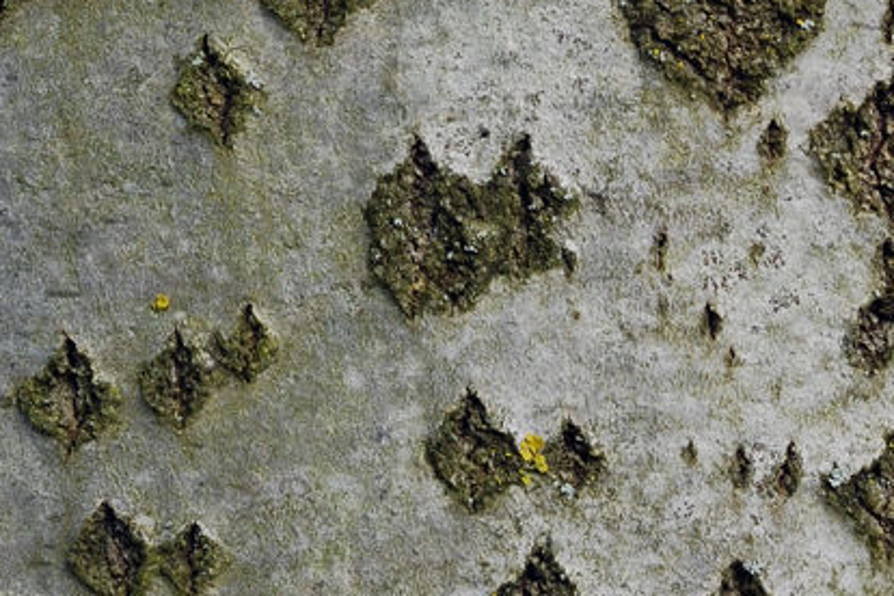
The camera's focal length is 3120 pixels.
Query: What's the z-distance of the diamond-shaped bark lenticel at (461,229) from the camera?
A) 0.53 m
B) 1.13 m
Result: A)
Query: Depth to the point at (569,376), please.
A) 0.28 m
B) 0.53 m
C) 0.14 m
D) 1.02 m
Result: B)
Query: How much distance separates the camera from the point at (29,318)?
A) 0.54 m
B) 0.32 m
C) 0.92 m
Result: A)
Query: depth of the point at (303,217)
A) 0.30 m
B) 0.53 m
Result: B)
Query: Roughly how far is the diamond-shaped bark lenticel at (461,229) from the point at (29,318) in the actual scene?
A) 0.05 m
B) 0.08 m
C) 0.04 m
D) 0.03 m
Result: B)
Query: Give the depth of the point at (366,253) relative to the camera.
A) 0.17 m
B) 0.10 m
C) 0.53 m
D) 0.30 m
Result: C)
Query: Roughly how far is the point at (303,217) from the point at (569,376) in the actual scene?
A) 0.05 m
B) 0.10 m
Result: A)
